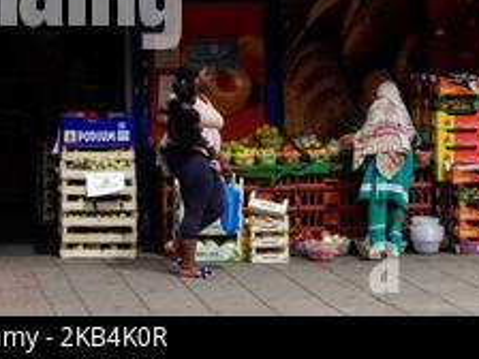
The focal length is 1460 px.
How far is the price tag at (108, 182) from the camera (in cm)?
1292.2
